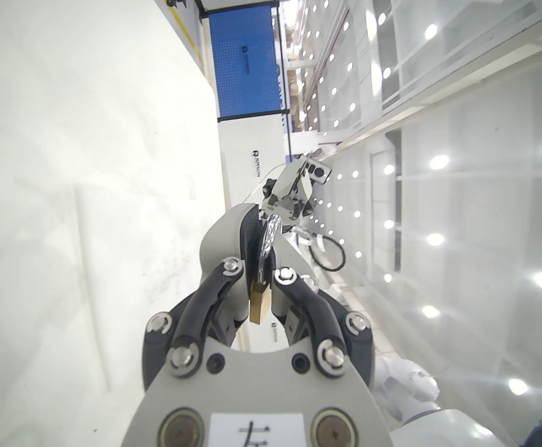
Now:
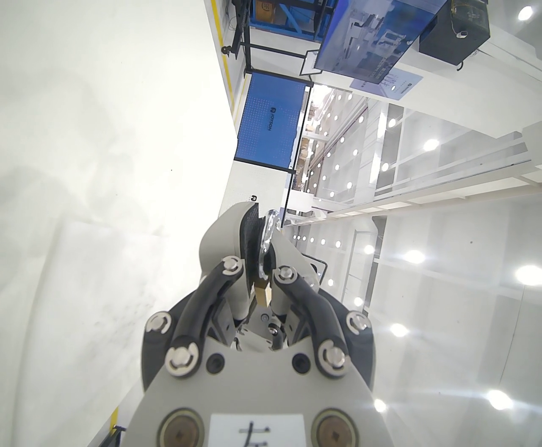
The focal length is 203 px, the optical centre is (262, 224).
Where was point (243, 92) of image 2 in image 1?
[206, 43]
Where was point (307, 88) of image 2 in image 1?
[273, 10]
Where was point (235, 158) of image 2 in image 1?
[220, 118]
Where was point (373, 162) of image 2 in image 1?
[372, 71]
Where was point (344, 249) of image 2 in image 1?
[363, 176]
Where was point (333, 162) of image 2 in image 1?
[328, 87]
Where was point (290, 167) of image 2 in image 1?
[283, 107]
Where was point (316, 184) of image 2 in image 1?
[317, 118]
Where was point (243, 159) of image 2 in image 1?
[229, 117]
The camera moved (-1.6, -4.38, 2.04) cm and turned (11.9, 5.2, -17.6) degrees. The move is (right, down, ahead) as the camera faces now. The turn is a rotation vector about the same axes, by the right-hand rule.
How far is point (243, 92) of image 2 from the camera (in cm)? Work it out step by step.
In image 1: (206, 43)
Lens distortion: too large to triangulate
Depth ≈ 328.4 cm
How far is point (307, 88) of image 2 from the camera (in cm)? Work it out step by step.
In image 1: (273, 10)
Lens distortion: too large to triangulate
Depth ≈ 327.0 cm
